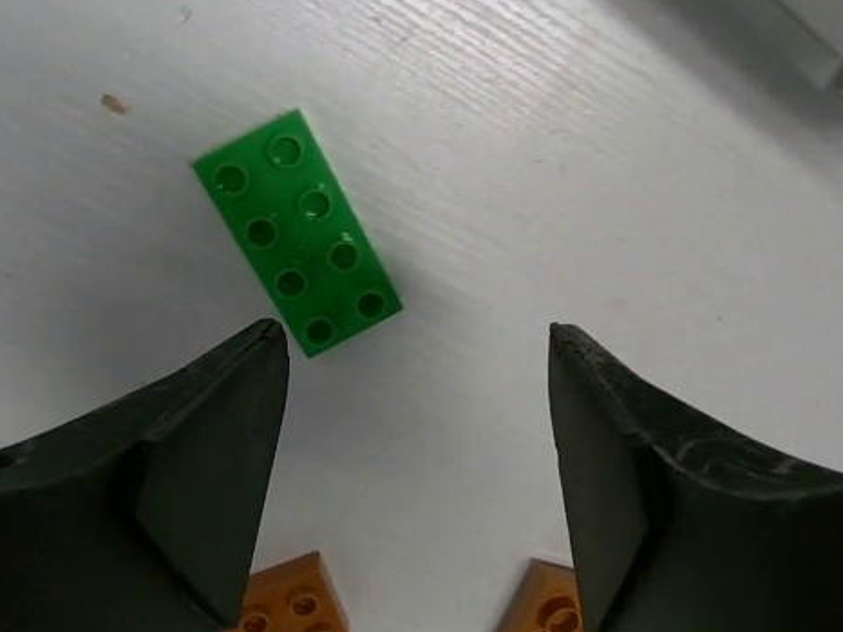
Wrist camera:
tcp to the small green studded plastic brick near (270, 183) along the approach axis, how far
Options: 0.052 metres | 0.117 metres | 0.078 metres | 0.035 metres
Answer: 0.052 metres
Is the small green studded plastic brick near (270, 183) on the left or right of the gripper as seen in the photo?
Options: left | right
Answer: left
